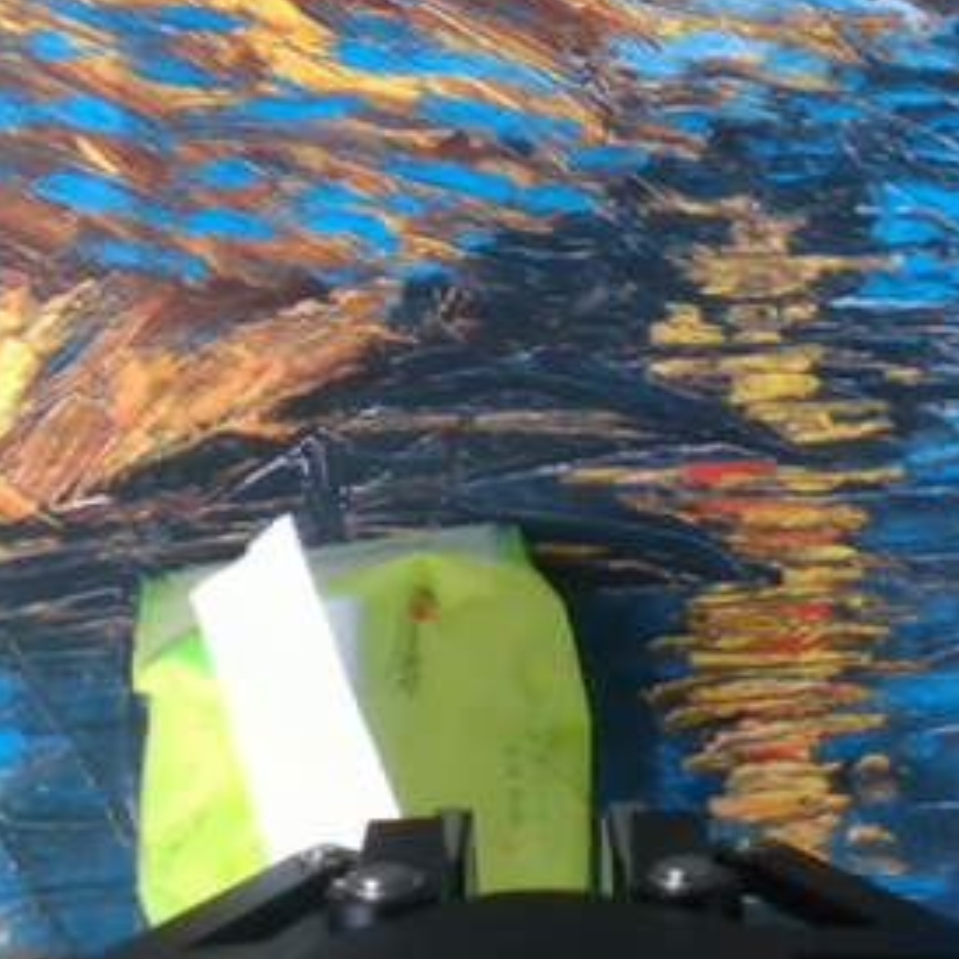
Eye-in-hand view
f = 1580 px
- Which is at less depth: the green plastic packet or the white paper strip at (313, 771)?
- When the green plastic packet and the white paper strip at (313, 771) are compared by distance to the camera, the closer is the white paper strip.
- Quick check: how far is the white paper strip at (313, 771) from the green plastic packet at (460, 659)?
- As the crow flies, the white paper strip at (313, 771) to the green plastic packet at (460, 659) is 7.7 centimeters.
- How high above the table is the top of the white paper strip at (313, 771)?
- Measured up from the table, the highest point of the white paper strip at (313, 771) is at 12.9 centimeters.
